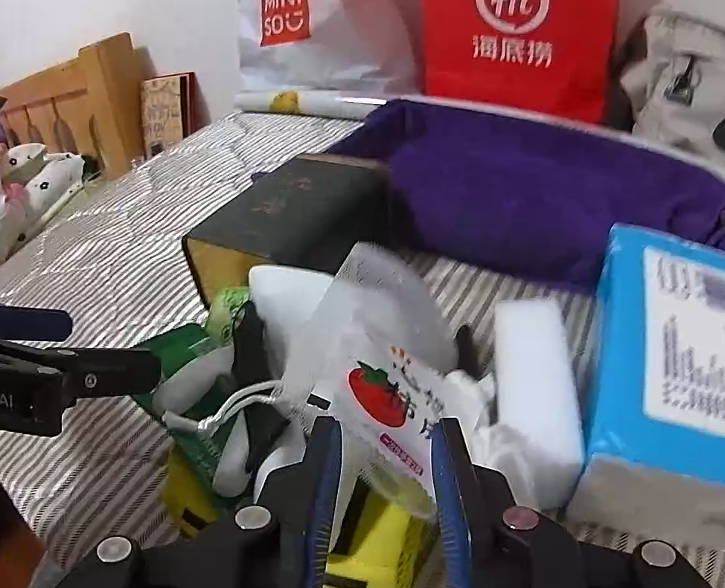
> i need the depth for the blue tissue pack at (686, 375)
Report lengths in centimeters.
It's about 14.6 centimeters away.
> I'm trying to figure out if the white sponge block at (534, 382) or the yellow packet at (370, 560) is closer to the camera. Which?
Closer: the yellow packet
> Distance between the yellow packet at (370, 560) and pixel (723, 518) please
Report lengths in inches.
It's about 5.5 inches.
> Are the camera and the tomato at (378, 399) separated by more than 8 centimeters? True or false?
True.
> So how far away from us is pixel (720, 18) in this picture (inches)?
It's 14.7 inches away.
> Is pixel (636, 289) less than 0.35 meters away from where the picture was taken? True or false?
True.
